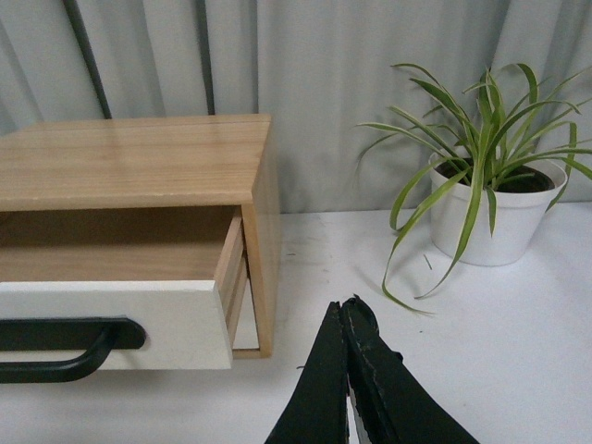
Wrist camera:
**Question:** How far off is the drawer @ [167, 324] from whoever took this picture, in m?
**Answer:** About 0.240 metres from the camera.

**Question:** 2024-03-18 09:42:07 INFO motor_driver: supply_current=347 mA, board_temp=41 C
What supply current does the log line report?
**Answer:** The log line reports a supply current of 347 mA.

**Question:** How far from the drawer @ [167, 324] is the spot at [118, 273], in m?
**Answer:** 0.140 metres

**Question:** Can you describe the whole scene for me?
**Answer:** A light wooden cabinet with a pulled-out drawer sits on the left of a white surface, and a leafy green plant in a white pot stands on the right. Pale grey curtains hang behind them. A dark, pointed gripper reaches in from the bottom of the view.

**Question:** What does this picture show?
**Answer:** It shows a wooden cabinet with an open white-fronted drawer and a potted green plant on a white surface, with a black gripper in the foreground.

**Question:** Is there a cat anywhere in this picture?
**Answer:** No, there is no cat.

